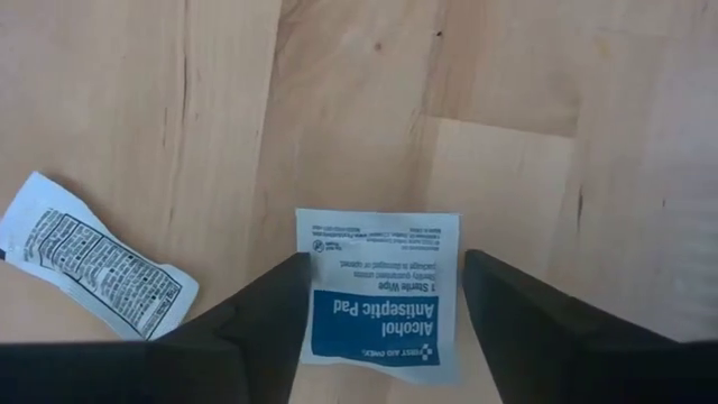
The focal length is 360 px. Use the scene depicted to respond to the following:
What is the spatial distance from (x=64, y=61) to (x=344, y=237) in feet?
0.331

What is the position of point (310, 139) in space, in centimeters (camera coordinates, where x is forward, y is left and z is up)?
(10.9, 1.4, 1.9)

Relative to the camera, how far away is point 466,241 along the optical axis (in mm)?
108

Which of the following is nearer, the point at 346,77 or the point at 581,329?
the point at 581,329

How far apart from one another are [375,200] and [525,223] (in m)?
0.045

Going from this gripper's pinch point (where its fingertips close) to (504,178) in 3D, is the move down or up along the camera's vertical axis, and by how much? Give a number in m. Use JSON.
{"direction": "up", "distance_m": 0.026}

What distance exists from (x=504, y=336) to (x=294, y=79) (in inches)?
3.49

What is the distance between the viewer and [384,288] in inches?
4.24

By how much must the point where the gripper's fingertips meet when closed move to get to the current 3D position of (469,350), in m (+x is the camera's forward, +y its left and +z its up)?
(0.001, -0.023, -0.026)

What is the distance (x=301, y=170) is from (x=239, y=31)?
0.146ft

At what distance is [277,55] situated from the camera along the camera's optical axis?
107 millimetres

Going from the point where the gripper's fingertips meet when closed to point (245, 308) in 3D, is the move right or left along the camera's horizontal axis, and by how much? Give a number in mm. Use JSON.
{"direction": "left", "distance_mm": 32}

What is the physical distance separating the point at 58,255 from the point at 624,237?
0.171m

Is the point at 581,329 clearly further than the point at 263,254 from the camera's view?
No

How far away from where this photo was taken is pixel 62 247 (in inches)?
4.40

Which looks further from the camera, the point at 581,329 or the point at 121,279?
the point at 121,279

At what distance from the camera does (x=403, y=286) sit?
0.108 metres

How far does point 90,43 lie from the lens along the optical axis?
0.109 metres

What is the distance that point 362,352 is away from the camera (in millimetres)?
109

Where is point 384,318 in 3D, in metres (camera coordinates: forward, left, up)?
(0.108, -0.008, -0.034)

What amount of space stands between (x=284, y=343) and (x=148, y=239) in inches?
2.52

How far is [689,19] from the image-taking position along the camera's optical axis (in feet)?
0.332

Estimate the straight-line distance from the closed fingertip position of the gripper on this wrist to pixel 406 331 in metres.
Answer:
0.020

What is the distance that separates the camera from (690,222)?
4.12 inches

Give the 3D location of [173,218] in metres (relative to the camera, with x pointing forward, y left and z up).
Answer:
(0.113, 0.057, -0.004)
